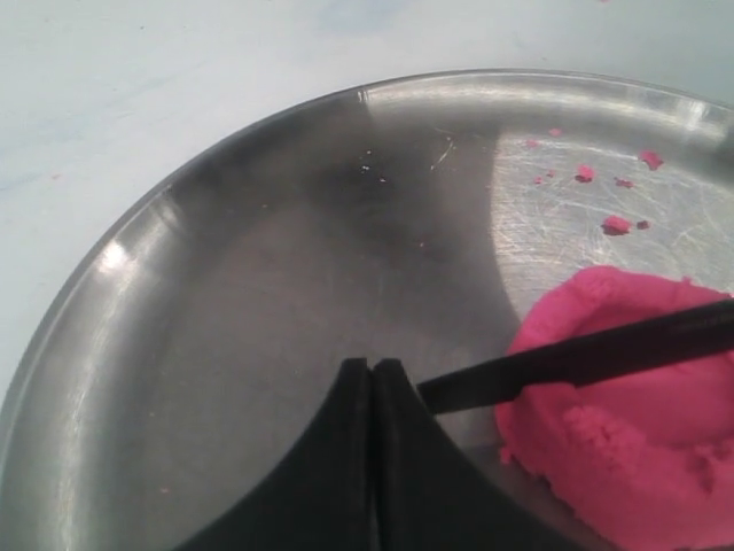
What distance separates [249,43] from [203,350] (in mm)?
197

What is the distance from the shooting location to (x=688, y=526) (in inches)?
4.22

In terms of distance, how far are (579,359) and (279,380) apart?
0.078 m

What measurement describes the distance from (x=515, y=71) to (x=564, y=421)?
159 mm

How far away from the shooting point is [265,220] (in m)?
0.196

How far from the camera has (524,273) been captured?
0.180 metres

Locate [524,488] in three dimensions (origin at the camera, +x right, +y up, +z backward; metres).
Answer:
(0.037, -0.055, -0.132)

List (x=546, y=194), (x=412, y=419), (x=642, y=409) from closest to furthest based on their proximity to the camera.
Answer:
1. (x=412, y=419)
2. (x=642, y=409)
3. (x=546, y=194)

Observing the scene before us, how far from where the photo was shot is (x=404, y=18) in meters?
0.316

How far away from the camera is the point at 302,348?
163 millimetres

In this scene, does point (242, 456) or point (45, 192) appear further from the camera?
point (45, 192)

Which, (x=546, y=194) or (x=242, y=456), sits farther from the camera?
(x=546, y=194)

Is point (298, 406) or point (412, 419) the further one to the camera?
point (298, 406)

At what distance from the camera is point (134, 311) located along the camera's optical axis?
0.164m

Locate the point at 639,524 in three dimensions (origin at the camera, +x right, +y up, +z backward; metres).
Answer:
(0.053, -0.053, -0.110)

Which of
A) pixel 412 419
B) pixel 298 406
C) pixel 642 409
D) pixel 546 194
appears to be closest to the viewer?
pixel 412 419

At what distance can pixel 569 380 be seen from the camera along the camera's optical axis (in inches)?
4.97

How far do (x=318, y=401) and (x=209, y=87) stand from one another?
179mm

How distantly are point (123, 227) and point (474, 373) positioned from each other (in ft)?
0.373

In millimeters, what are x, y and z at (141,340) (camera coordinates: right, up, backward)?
(-63, -26, -160)

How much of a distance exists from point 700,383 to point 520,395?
41 mm

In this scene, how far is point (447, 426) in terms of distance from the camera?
0.143 metres

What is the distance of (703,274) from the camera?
17.7cm
